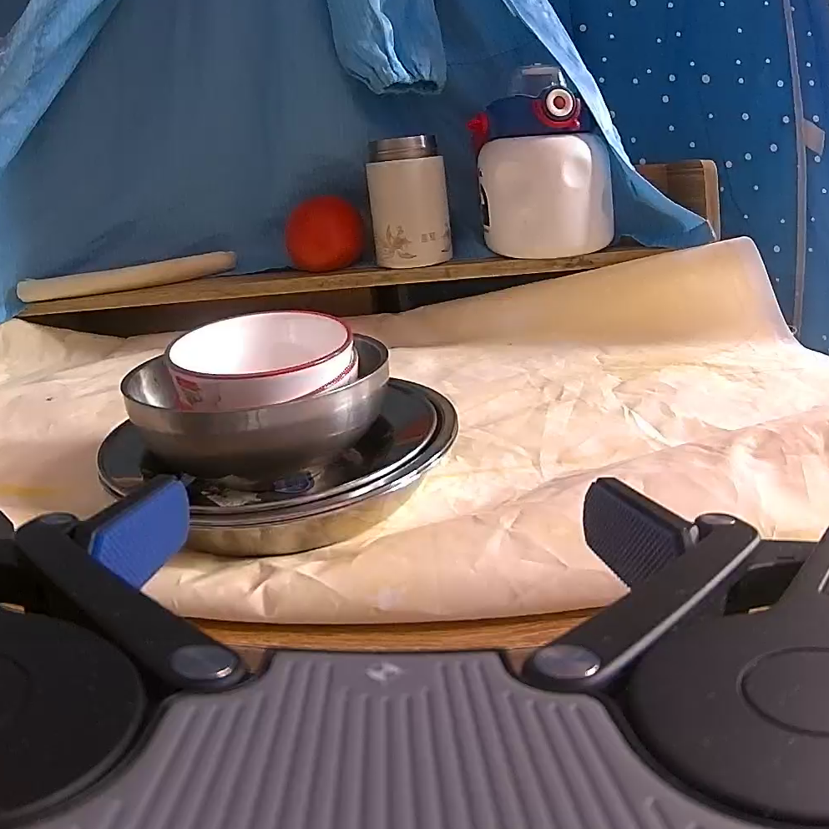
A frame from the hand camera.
1. For my lab report, what is the width of the tomato at (x=325, y=229)? Reply in plain English.
About 7.0 centimetres, judging by the image.
2. Which is nearer in depth, the steel bowl at (x=250, y=444) or the tomato at (x=325, y=229)? Reply in plain English.
The steel bowl, it seems.
3. What's the length of the vector from the tomato at (x=325, y=229) to the steel bowl at (x=250, y=444)? Reply in plain English.
Looks like 31.5 centimetres.
